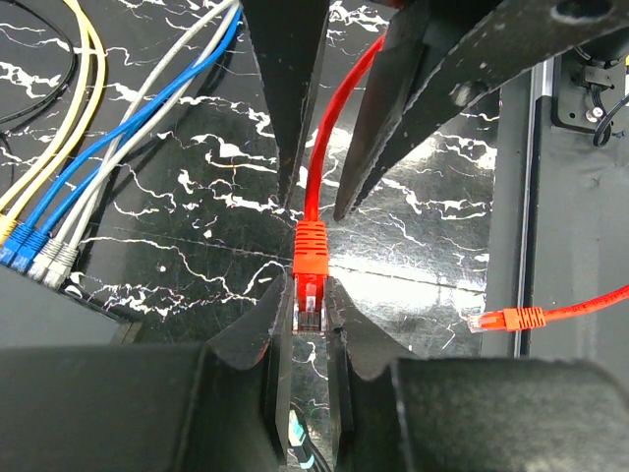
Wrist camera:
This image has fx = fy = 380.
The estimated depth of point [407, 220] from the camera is 35.6 centimeters.
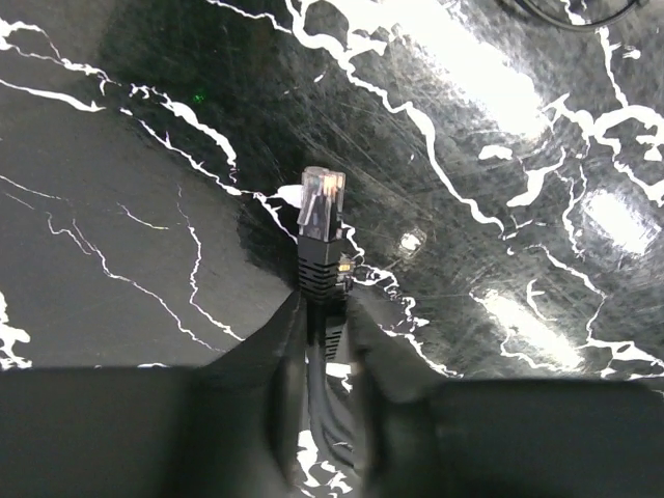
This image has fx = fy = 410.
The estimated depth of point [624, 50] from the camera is 12.2 centimeters.
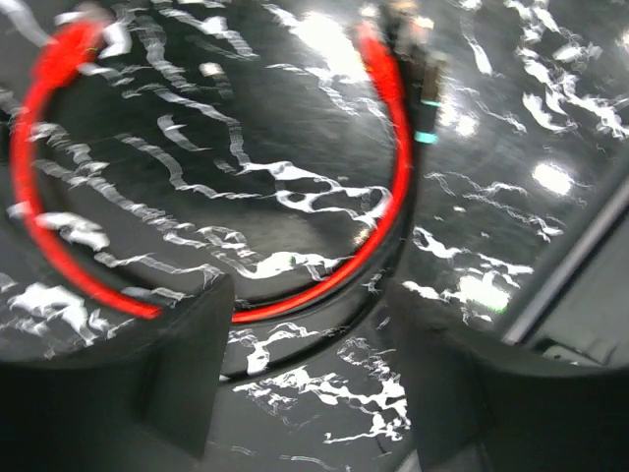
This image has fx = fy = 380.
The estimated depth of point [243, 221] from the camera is 23.9 centimeters.
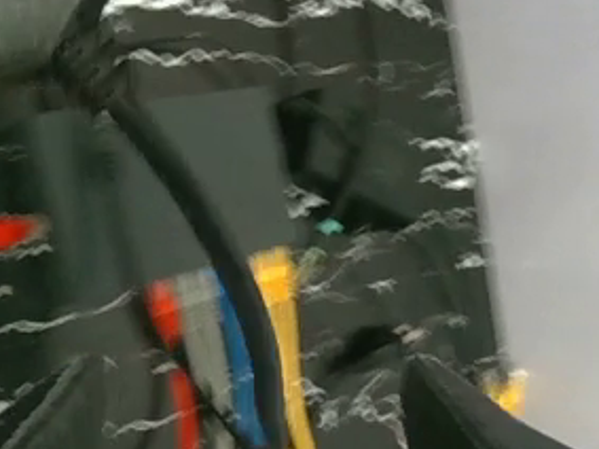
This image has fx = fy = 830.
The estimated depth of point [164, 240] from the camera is 47.5 centimeters.
